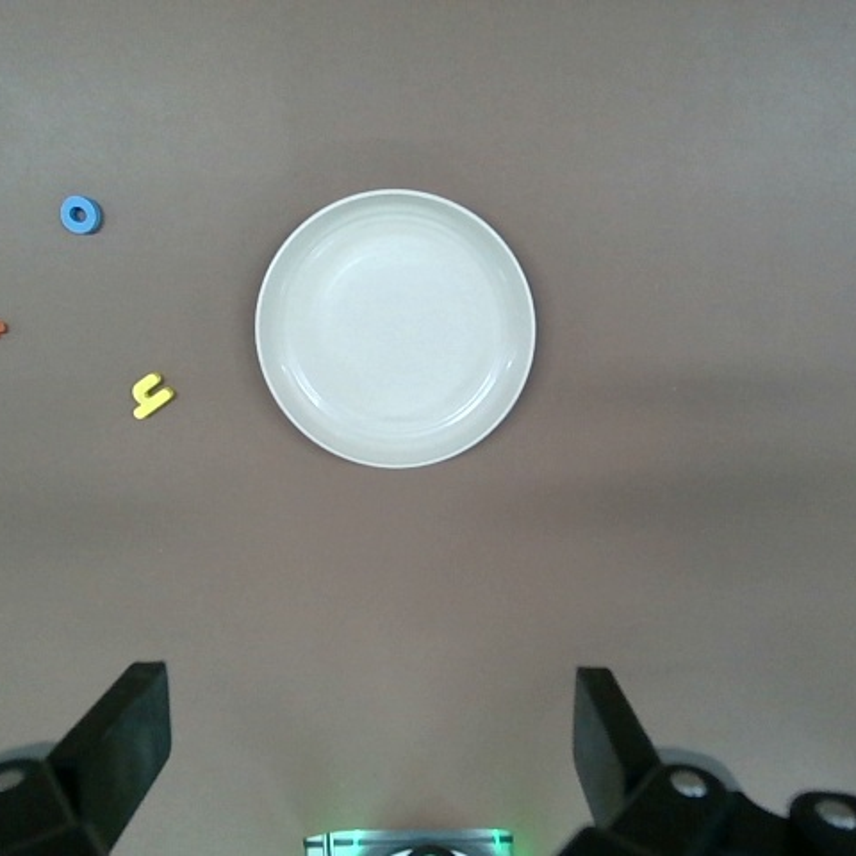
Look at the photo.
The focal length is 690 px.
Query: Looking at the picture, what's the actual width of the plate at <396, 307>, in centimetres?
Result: approx. 19.8 cm
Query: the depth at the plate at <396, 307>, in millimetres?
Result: approx. 504 mm
